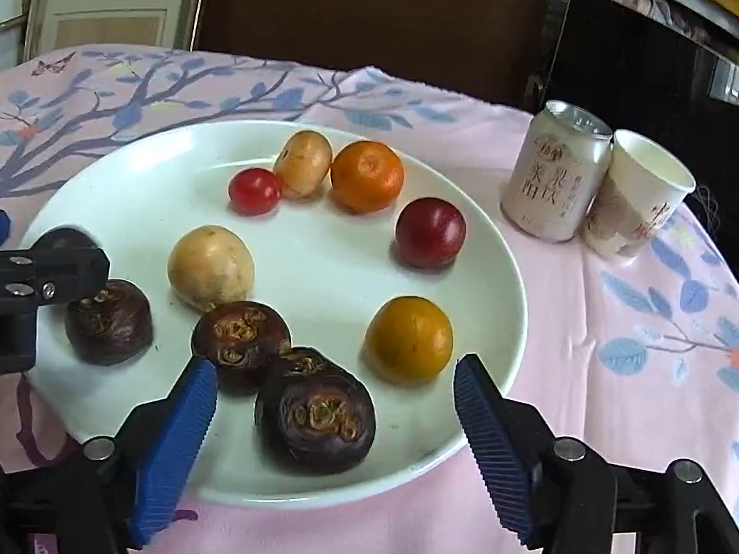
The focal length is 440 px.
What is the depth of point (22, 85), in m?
0.41
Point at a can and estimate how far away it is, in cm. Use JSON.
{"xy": [556, 182], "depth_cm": 27.0}
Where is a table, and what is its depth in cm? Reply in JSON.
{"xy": [656, 335], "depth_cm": 22.7}
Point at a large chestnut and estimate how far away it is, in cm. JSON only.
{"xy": [315, 421], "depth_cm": 14.3}
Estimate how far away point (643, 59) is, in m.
0.73
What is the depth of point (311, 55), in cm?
101.3
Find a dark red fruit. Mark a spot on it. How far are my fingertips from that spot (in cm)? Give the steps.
Where the fingertips would meet: pixel (340, 371), depth ≈ 12.9 cm
Dark red fruit: pixel (429, 233), depth ≈ 23.0 cm
Ahead = object depth - fingertip depth = 23.0 - 12.9 = 10.1 cm
Right of the fingertips ≈ 4.8 cm
Down from the fingertips ≈ -4.5 cm
Distance = √(ahead² + right² + down²) = √(10.1² + 4.8² + (-4.5)²) = 12.1 cm
